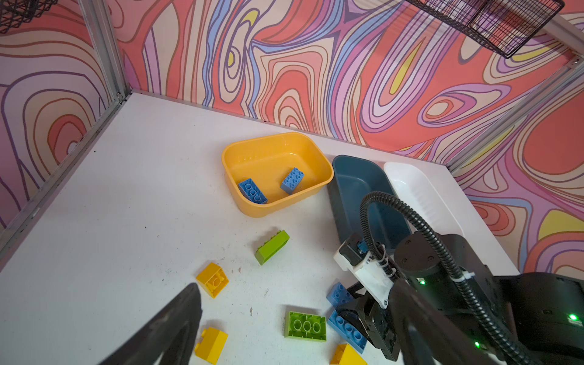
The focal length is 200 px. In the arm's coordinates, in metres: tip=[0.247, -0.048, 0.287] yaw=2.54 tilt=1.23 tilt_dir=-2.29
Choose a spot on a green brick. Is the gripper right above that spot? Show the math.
Green brick: at (276, 242)
Going straight down, the gripper lands at: (227, 353)
Offset right in the image ≈ 0.055 m
Offset up in the image ≈ 0.149 m
Image right, in the arm's axes = (cos(yaw), sin(yaw)) = (cos(2.54), sin(2.54)) = (-0.824, 0.566)
Image up, in the arm's axes = (-sin(yaw), cos(yaw)) = (-0.566, -0.824)
Move = offset right · image right + offset up · image up = 0.055 · (-0.824, 0.566) + 0.149 · (-0.566, -0.824) = (-0.130, -0.092) m
New position = tip + move = (0.247, -0.048) + (-0.130, -0.092) = (0.117, -0.140) m
Length of the move = √((-0.130)² + (-0.092)²) = 0.159 m
Lined up (within 0.02 m)? 0.159 ≥ 0.02, so no
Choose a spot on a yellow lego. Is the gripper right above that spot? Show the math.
Yellow lego: at (213, 280)
Going straight down, the gripper lands at: (227, 353)
Offset right in the image ≈ -0.039 m
Offset up in the image ≈ 0.084 m
Image right, in the arm's axes = (cos(yaw), sin(yaw)) = (cos(2.54), sin(2.54)) = (-0.824, 0.566)
Image up, in the arm's axes = (-sin(yaw), cos(yaw)) = (-0.566, -0.824)
Move = offset right · image right + offset up · image up = -0.039 · (-0.824, 0.566) + 0.084 · (-0.566, -0.824) = (-0.015, -0.091) m
New position = tip + move = (0.247, -0.048) + (-0.015, -0.091) = (0.232, -0.139) m
Length of the move = √((-0.015)² + (-0.091)²) = 0.092 m
Lined up (within 0.02 m)? 0.092 ≥ 0.02, so no
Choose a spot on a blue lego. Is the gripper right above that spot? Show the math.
Blue lego: at (293, 180)
Going straight down, the gripper lands at: (227, 353)
Offset right in the image ≈ 0.088 m
Offset up in the image ≈ 0.305 m
Image right, in the arm's axes = (cos(yaw), sin(yaw)) = (cos(2.54), sin(2.54)) = (-0.824, 0.566)
Image up, in the arm's axes = (-sin(yaw), cos(yaw)) = (-0.566, -0.824)
Move = offset right · image right + offset up · image up = 0.088 · (-0.824, 0.566) + 0.305 · (-0.566, -0.824) = (-0.245, -0.202) m
New position = tip + move = (0.247, -0.048) + (-0.245, -0.202) = (0.002, -0.250) m
Length of the move = √((-0.245)² + (-0.202)²) = 0.318 m
Lined up (within 0.02 m)? 0.318 ≥ 0.02, so no
